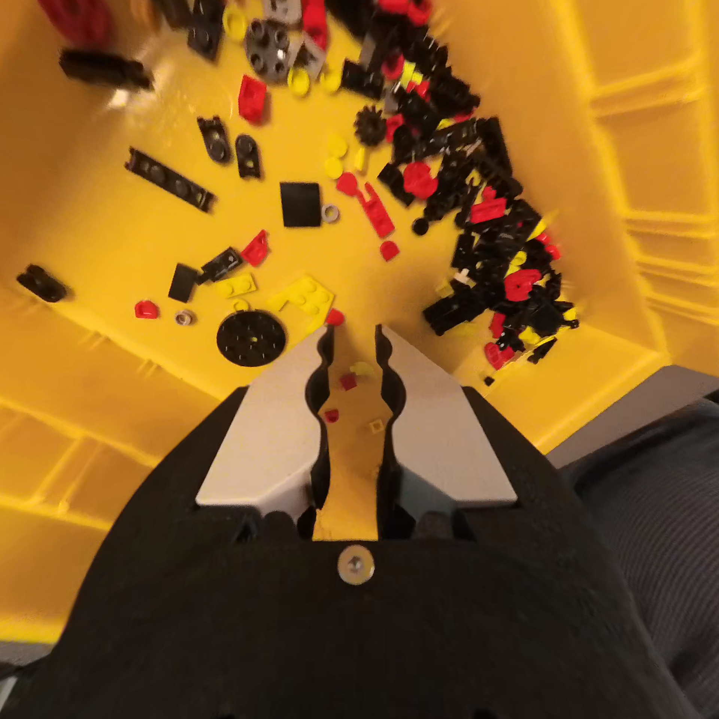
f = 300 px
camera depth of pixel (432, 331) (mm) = 180
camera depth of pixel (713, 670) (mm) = 211
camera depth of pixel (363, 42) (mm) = 110
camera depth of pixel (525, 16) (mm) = 85
